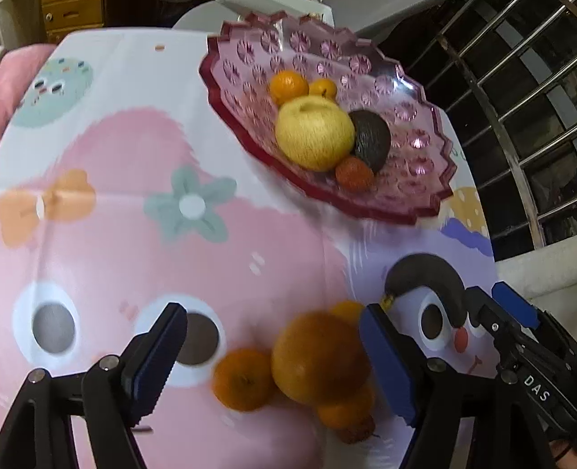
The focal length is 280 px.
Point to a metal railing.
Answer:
[547,86]

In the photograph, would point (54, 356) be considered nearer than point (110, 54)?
Yes

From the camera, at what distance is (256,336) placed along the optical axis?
197 mm

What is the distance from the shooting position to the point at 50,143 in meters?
0.17

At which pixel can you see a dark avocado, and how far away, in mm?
(372, 140), 236 mm

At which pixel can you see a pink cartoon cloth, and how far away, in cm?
[136, 246], 18.5 cm

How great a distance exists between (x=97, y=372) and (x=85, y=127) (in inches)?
9.25

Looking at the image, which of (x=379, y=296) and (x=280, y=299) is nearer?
(x=280, y=299)

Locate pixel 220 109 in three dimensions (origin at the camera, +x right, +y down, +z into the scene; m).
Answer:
(-0.044, -0.083, 0.167)

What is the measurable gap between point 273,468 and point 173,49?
1.451 feet

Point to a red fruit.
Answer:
(355, 174)

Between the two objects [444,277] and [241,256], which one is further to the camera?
[444,277]

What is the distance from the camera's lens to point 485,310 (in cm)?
15.0

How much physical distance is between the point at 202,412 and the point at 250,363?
0.06m

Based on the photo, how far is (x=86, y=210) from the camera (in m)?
0.18

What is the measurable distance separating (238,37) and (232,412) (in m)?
0.33

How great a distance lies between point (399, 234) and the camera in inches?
11.04

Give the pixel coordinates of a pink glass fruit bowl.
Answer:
(366, 197)

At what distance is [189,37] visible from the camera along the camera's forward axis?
27.3 cm

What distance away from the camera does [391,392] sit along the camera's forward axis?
0.08 metres

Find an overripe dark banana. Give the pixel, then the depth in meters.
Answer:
(425, 272), 0.246 meters

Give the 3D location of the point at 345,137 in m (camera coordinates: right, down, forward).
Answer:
(0.045, -0.075, 0.205)

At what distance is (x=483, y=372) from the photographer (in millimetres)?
276
